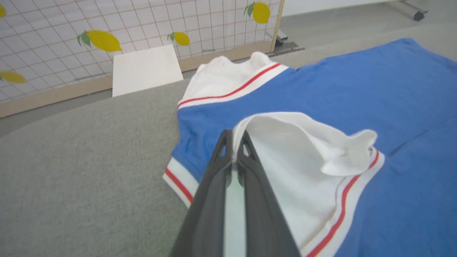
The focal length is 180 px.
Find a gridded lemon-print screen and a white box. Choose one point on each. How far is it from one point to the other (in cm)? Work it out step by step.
Gridded lemon-print screen: at (107, 32), depth ~ 52.6 cm
White box: at (146, 69), depth ~ 55.7 cm
Gap across the image ~ 15.4 cm
Depth gap = 55.7 - 52.6 = 3.1 cm
Distance = sqrt(gap across the image**2 + depth gap**2) = sqrt(15.4**2 + 3.1**2) = 15.7 cm
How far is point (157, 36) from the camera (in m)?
0.591
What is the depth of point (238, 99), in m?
0.212
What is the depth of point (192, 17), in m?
0.580
